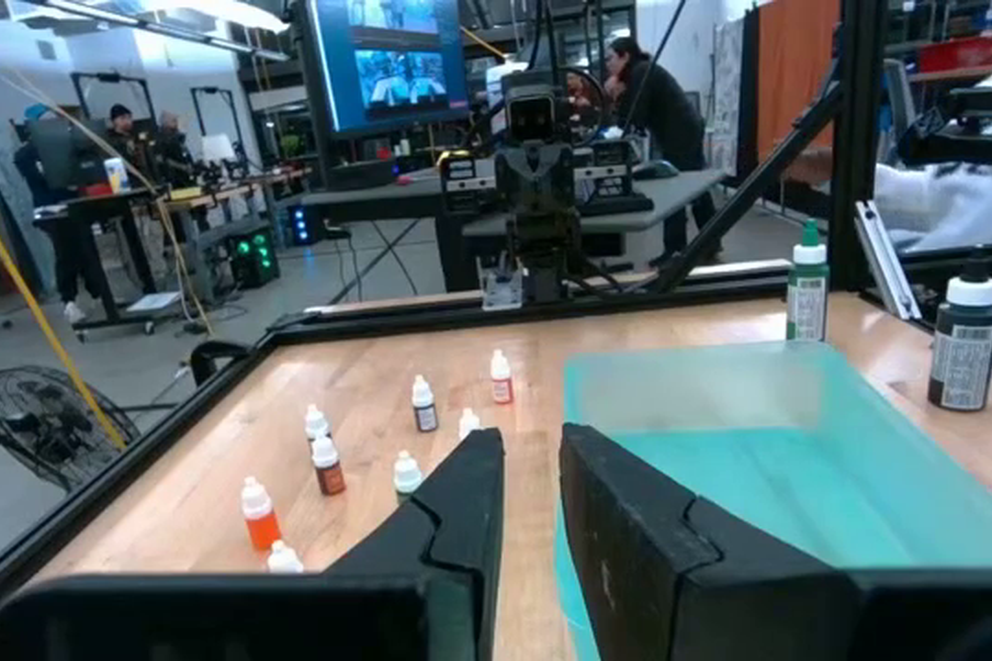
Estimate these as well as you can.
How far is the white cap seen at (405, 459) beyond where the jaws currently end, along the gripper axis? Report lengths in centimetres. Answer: 24.6 cm
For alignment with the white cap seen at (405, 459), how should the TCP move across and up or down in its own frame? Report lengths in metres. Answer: 0.054 m left, 0.155 m down
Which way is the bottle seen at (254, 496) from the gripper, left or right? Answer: left
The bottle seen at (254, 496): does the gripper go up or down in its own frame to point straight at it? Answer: down
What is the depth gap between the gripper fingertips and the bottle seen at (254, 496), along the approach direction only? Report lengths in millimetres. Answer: 229 mm
